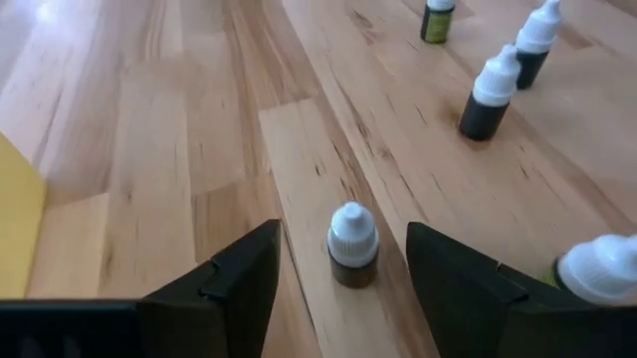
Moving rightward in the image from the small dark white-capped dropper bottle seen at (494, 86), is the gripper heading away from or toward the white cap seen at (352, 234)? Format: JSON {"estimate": "away from"}
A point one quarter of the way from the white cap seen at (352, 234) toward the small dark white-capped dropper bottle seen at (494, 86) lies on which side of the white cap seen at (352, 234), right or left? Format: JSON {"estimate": "right"}
